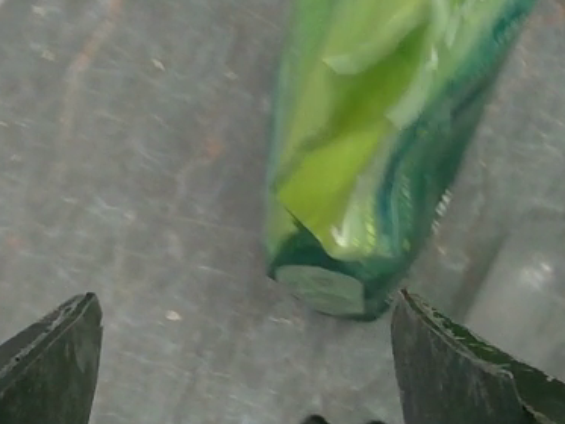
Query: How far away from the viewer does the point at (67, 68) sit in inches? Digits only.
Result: 21.5
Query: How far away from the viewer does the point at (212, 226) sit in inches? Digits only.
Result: 18.8
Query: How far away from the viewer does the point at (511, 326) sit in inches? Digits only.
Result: 16.1
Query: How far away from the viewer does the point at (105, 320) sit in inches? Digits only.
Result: 19.0
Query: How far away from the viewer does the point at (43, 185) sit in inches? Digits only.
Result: 20.7
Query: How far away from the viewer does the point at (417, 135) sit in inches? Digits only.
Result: 11.7
